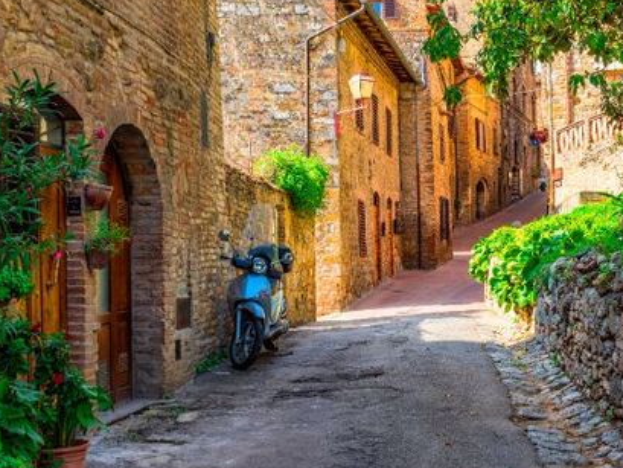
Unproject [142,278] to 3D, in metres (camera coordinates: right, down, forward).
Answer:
(-1.44, 0.38, 8.04)

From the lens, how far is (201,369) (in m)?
9.33

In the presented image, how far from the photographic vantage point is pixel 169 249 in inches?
323

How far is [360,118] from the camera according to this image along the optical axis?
19.6 m

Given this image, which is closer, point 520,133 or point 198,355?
point 198,355

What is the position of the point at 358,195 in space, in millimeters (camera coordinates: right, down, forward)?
(997, -800, 19290)

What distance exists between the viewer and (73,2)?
6387mm

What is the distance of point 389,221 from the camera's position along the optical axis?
23410 millimetres

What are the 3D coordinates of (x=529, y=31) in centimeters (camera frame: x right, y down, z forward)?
(190, -177, 791)

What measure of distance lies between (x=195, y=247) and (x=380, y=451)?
157 inches

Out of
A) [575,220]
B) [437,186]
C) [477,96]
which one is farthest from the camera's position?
[477,96]

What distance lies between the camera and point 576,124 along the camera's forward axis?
18.6 m

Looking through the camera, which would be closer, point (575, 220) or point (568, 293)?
point (568, 293)

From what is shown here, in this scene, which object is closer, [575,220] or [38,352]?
[38,352]

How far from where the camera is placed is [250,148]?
17.5 m

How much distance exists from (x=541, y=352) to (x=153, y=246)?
4.30 meters

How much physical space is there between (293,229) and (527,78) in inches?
1449

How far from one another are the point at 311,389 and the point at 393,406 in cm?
119

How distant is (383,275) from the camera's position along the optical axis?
73.5 feet

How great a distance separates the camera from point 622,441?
5483 mm

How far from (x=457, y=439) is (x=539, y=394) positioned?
2103mm

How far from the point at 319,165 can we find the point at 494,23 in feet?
28.1

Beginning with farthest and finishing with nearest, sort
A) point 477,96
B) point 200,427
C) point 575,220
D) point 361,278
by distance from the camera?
point 477,96
point 361,278
point 575,220
point 200,427
